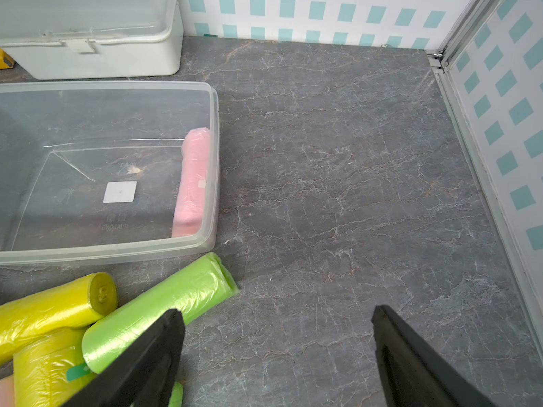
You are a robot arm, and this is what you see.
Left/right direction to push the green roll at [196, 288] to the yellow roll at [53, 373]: left.
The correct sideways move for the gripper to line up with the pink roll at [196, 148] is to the left.
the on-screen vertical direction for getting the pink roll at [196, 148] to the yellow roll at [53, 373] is down
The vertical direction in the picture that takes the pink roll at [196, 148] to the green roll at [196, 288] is down.
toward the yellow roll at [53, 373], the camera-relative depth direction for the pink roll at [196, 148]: closer
